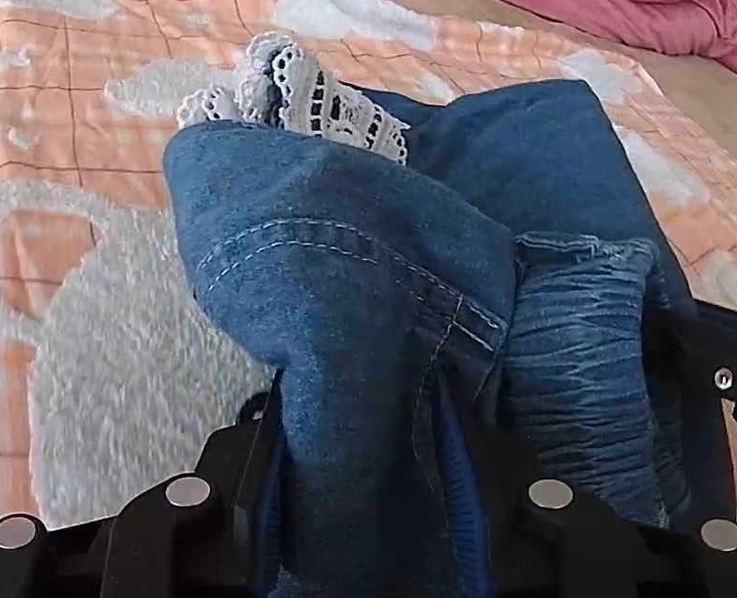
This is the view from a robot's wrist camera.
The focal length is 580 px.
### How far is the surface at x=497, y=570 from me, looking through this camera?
The surface at x=497, y=570 sits about 7.1 cm away.

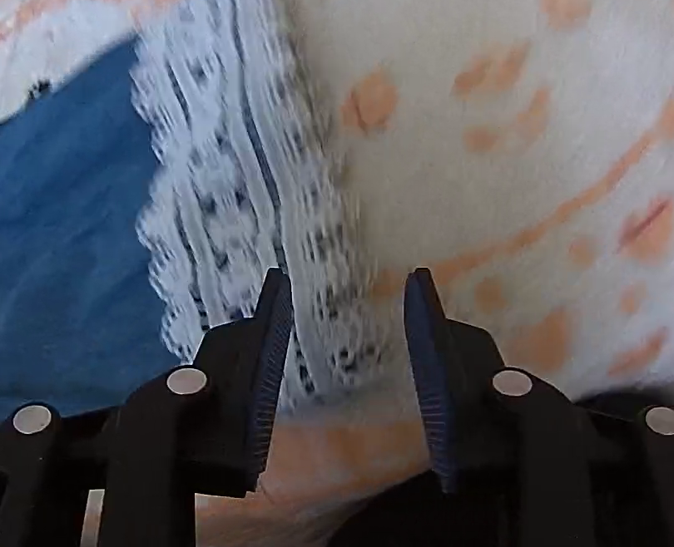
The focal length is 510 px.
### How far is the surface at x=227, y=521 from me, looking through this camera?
The surface at x=227, y=521 sits about 17.5 cm away.

